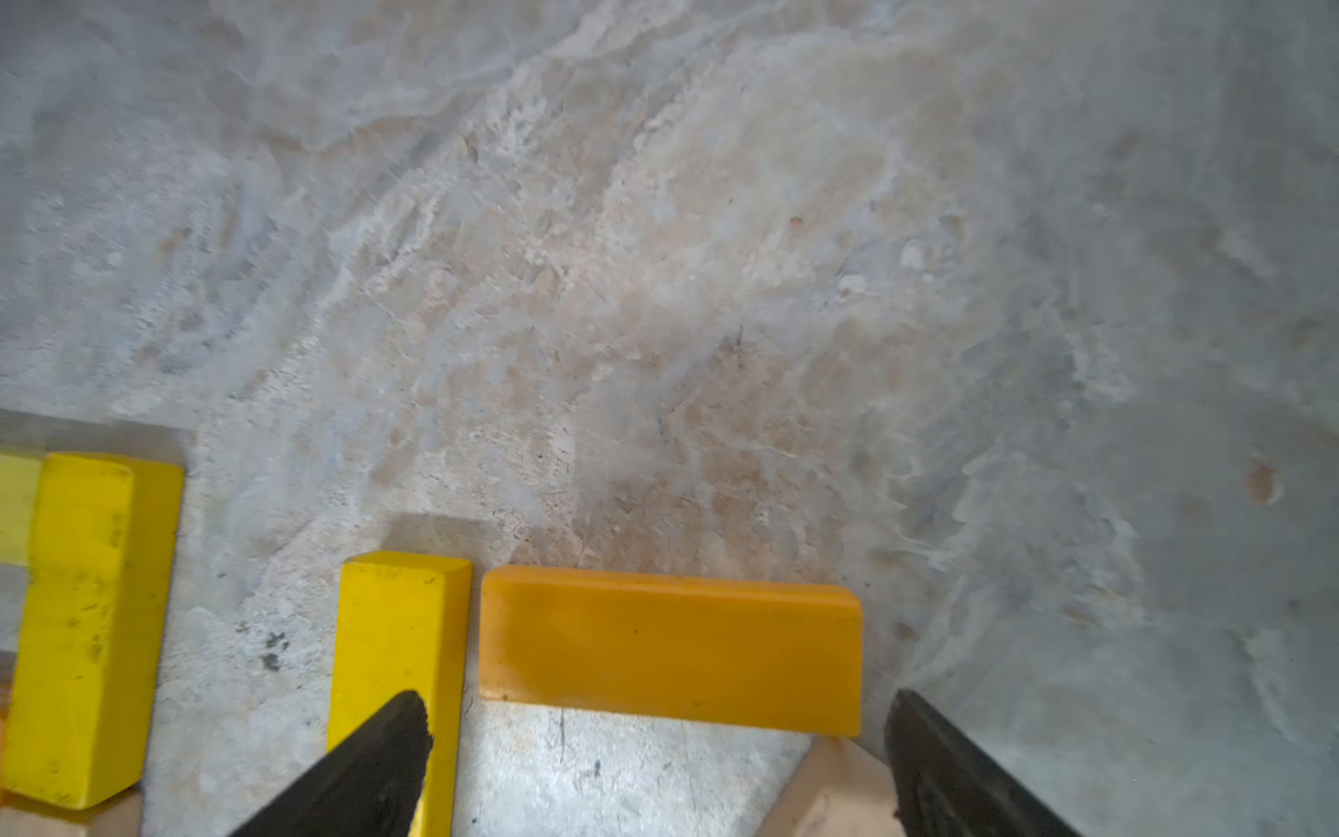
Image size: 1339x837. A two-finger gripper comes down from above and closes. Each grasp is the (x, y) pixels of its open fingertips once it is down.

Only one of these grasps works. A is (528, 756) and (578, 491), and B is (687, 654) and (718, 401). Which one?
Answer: A

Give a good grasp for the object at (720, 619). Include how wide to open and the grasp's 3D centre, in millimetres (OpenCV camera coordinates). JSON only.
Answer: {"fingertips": [[664, 739], [669, 525]], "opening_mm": 52, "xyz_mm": [5, 47, 125]}

